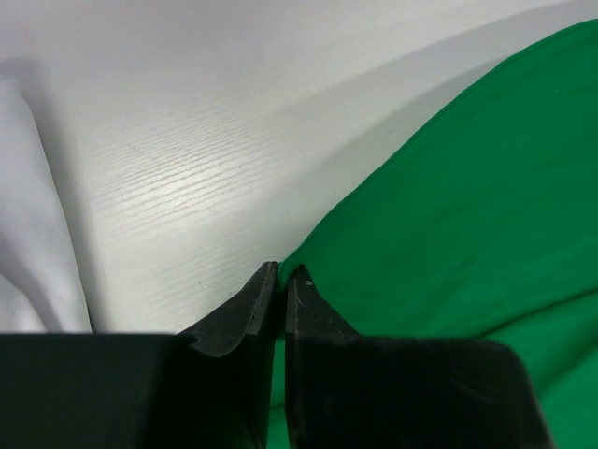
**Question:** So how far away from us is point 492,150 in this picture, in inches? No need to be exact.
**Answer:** 10

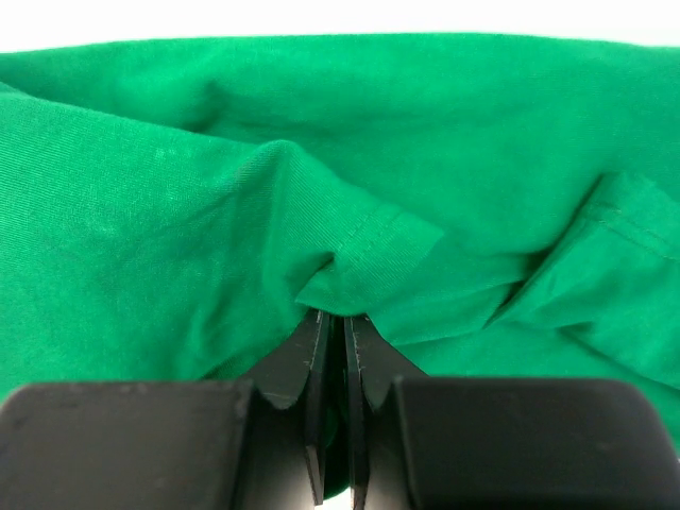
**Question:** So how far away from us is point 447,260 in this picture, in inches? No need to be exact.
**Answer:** 6

